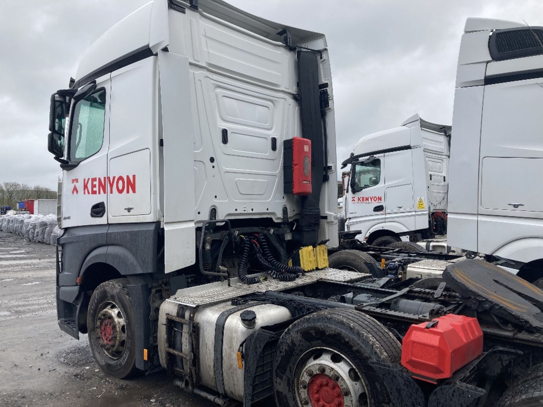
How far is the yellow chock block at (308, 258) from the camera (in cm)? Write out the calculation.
Edges: (305, 246), (308, 271)
Actual span ≈ 28.5 cm
Apparent span = √((308 - 305)² + (271 - 246)²) = 25 px
Focal length ≈ 430 px
Depth = focal length × actual span / apparent span = 430 × 28.5 / 25 = 490.2 cm
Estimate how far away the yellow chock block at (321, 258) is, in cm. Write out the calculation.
Edges: (319, 244), (323, 268)
Actual span ≈ 28.4 cm
Apparent span = √((323 - 319)² + (268 - 244)²) = 24 px
Depth = focal length × actual span / apparent span = 430 × 28.4 / 24 = 508.8 cm
